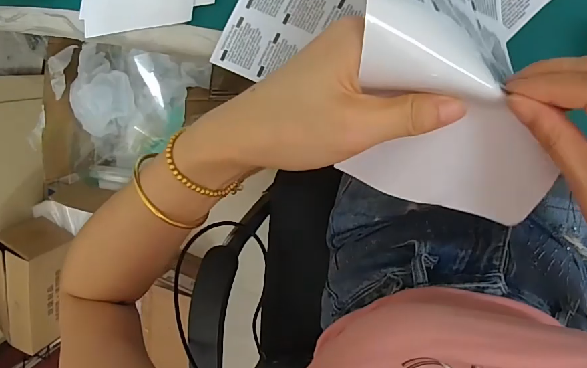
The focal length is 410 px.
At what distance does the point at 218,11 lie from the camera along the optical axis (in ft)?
1.016

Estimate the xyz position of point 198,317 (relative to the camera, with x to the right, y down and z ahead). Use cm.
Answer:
(-11.8, 15.9, 47.5)

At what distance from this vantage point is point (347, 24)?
17.0 centimetres

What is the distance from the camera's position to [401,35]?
0.543ft

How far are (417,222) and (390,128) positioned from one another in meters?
0.268

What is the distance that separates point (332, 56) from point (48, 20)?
0.364 meters

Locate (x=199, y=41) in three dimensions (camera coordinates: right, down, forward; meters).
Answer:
(-0.082, -0.120, 0.329)

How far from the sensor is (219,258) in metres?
0.489

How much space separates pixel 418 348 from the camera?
19.0cm

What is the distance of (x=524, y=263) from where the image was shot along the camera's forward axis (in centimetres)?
33.6

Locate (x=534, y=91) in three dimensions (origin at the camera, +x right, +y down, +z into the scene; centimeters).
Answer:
(10.5, -4.3, 15.7)

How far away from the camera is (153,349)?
1.105m

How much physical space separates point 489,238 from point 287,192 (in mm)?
316

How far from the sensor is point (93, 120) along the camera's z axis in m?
0.795

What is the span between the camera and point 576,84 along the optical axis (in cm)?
14.0
